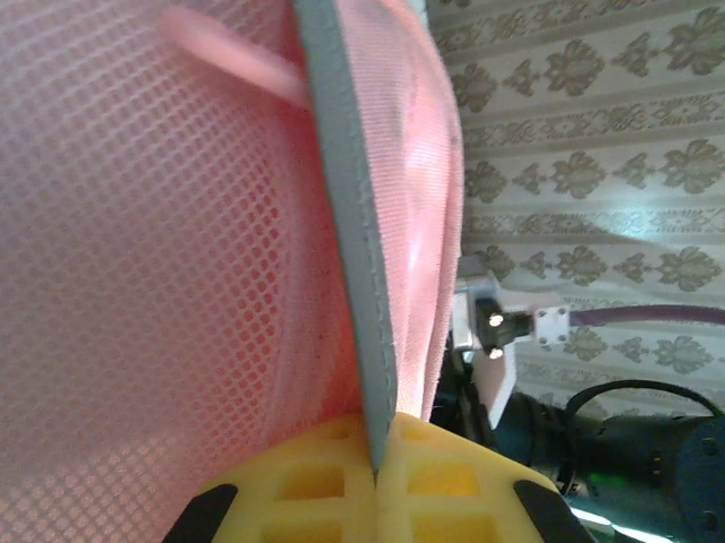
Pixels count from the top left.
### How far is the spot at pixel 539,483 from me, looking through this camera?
2.5 in.

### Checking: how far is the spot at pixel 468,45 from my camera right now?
24.4 in.

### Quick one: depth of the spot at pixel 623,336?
26.7 in.

